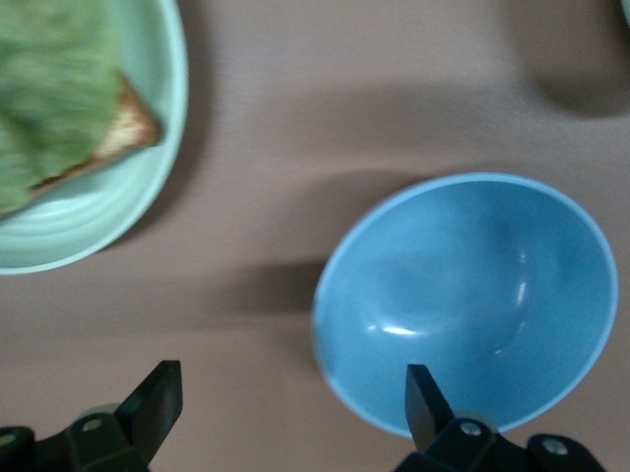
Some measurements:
- distance camera the spot at pixel (x=401, y=210)
- roughly 7.8 inches
- how far the spot at pixel (x=401, y=210) from the spot at pixel (x=593, y=34)
- roughly 4.9 inches
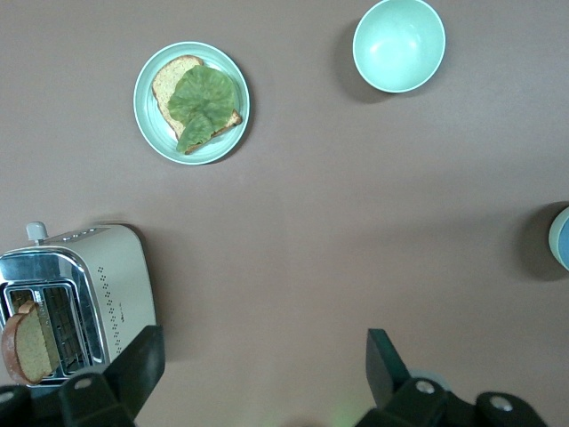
- distance camera the spot at pixel (x=284, y=22)
- roughly 22.1 inches
- how far the spot at pixel (x=189, y=325) from the spot at pixel (x=498, y=81)
- roughly 27.5 inches
